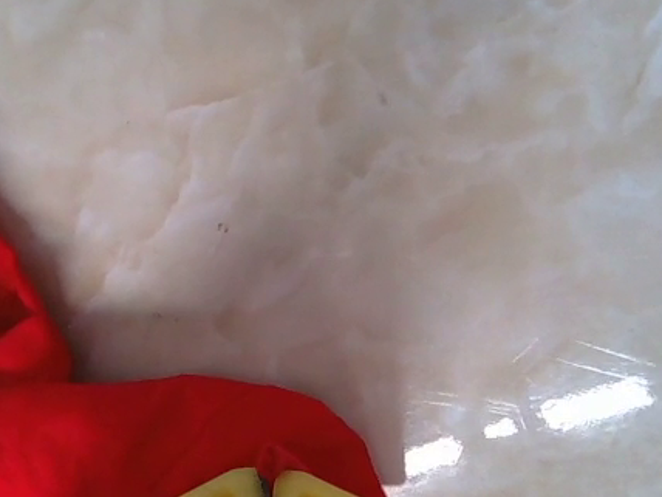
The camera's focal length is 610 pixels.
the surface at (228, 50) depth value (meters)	0.176
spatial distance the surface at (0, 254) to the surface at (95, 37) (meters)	0.076
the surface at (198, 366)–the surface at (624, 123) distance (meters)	0.145
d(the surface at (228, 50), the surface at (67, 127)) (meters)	0.059
